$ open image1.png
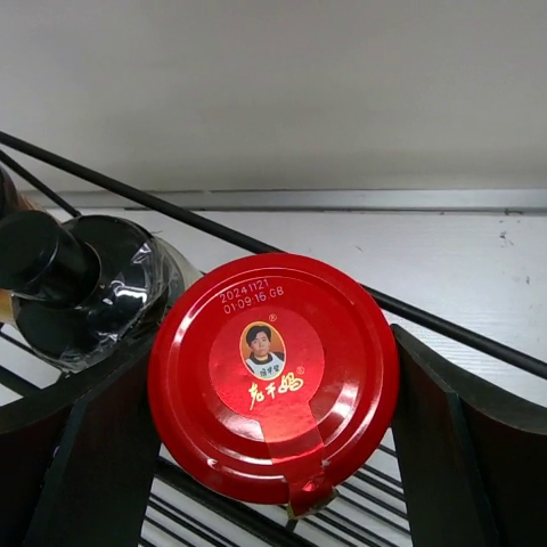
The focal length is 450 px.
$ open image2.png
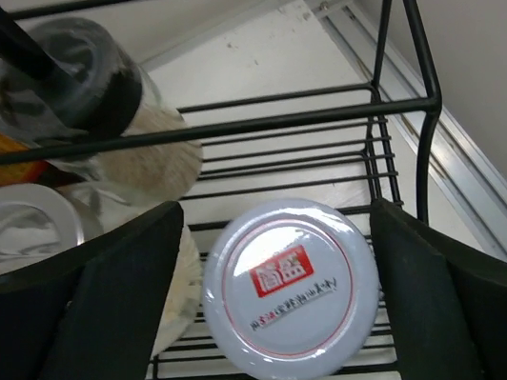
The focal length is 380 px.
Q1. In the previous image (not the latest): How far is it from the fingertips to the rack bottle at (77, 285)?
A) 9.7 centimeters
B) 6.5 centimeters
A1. B)

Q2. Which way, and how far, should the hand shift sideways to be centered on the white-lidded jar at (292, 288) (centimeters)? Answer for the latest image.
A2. right by 0.6 centimeters

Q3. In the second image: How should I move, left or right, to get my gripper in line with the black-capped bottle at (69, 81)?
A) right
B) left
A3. B)

